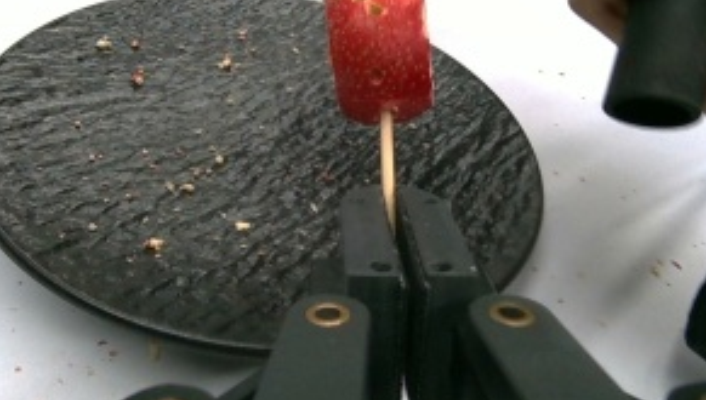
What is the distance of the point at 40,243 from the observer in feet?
0.449

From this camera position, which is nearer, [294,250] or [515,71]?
[294,250]

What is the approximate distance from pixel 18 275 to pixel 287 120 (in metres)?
0.115

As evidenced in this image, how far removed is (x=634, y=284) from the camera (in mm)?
207

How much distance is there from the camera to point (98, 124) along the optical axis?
7.41 inches

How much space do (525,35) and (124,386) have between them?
33.2 centimetres

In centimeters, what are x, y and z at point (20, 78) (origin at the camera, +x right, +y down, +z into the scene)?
(-12.0, -4.4, 18.5)

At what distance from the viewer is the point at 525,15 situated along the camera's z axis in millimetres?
392

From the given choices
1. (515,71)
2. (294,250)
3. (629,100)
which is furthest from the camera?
(515,71)

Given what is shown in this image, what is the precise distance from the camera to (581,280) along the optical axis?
8.00 inches

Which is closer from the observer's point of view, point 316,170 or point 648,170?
point 316,170

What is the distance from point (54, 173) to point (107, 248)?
3.7 centimetres

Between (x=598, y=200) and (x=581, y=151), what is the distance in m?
0.037

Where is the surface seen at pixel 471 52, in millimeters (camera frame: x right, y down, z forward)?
(73, -92, 329)

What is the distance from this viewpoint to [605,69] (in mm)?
351

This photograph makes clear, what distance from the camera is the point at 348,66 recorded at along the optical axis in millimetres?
100

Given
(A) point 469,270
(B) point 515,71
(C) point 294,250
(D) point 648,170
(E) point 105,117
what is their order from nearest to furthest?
(A) point 469,270
(C) point 294,250
(E) point 105,117
(D) point 648,170
(B) point 515,71

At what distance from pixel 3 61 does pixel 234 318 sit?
135 mm

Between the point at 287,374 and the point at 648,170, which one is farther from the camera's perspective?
the point at 648,170

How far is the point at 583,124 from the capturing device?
29.1 centimetres

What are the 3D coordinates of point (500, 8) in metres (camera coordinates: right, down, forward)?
(0.109, -0.142, 0.392)

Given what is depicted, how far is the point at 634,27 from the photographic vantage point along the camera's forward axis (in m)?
0.142

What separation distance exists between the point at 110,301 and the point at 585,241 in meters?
0.182
